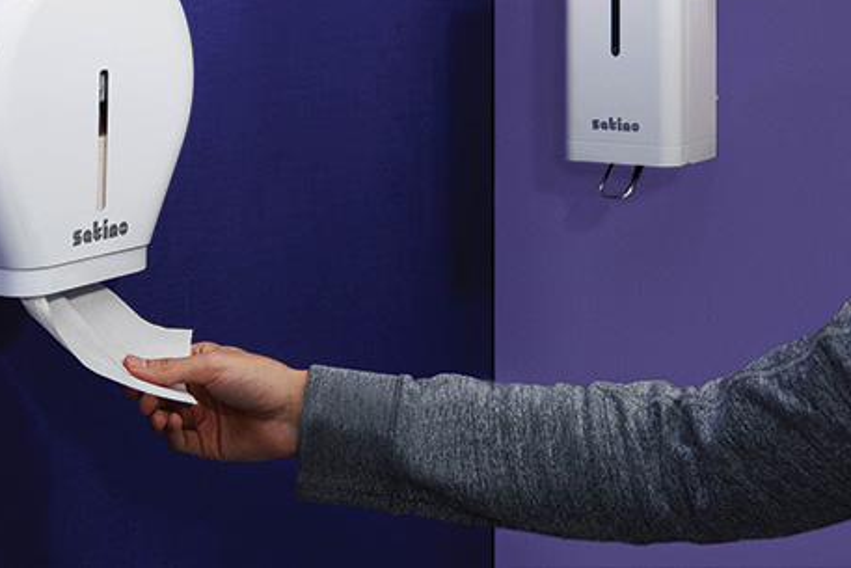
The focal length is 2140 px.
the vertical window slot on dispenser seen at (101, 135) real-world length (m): 0.10
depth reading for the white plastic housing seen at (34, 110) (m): 1.55
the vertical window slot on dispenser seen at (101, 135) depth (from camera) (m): 1.62
